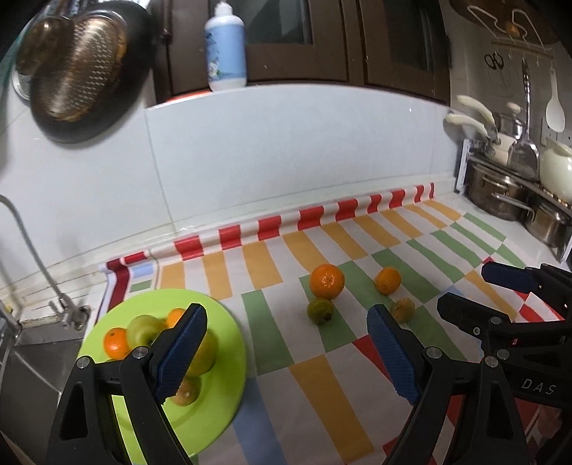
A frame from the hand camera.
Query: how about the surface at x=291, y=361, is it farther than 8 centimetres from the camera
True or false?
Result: True
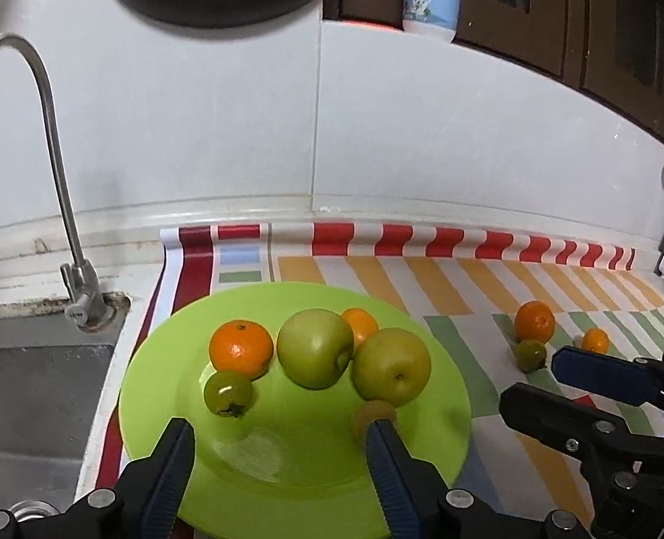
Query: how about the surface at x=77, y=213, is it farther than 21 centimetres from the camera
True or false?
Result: True
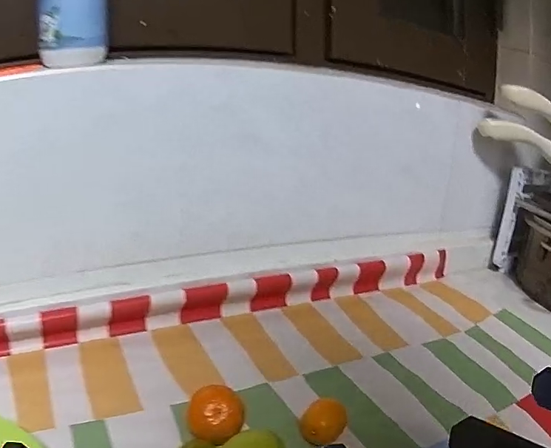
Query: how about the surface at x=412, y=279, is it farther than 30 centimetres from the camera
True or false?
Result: True
